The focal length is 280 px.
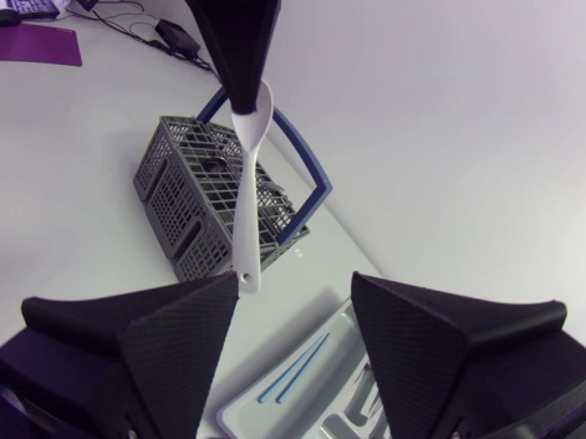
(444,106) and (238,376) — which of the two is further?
(444,106)

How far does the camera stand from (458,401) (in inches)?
1.67

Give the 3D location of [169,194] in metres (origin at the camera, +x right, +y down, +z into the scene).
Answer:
(-0.154, -0.030, 0.329)

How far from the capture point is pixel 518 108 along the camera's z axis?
50.2 centimetres

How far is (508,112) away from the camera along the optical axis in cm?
52.0

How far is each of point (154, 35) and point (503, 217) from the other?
134.4cm

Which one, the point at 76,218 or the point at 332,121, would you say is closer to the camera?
the point at 76,218

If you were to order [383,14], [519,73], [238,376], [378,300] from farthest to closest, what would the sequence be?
1. [383,14]
2. [519,73]
3. [238,376]
4. [378,300]

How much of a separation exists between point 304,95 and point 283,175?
0.878ft

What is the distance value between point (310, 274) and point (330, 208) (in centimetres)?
31.5

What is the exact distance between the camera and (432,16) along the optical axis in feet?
1.83

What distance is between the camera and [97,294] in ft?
0.81

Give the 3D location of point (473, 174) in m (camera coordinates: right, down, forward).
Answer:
(0.452, -0.108, 0.601)

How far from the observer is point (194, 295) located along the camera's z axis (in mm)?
76

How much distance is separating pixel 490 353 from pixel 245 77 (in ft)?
0.51

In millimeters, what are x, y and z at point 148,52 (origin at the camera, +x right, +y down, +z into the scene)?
(-474, -534, 715)

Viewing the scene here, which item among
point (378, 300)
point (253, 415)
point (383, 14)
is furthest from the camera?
point (383, 14)

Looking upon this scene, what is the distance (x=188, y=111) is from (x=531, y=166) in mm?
884

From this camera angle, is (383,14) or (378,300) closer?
(378,300)

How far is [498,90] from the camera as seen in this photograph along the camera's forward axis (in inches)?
20.48

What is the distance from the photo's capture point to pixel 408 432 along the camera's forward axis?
0.06 meters

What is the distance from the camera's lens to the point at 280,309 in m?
0.43

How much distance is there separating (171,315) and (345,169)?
752 mm
